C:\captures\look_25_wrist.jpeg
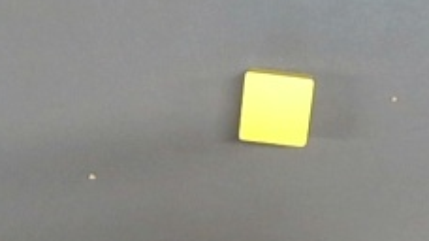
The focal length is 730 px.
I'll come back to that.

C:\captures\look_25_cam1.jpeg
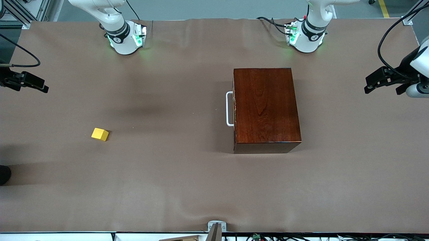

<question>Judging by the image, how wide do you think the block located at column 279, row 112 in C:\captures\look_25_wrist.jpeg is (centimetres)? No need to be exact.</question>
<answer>My estimate is 5 centimeters.</answer>
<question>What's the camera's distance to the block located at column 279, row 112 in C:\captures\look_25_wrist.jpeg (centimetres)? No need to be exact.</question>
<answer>Roughly 52 centimeters.</answer>
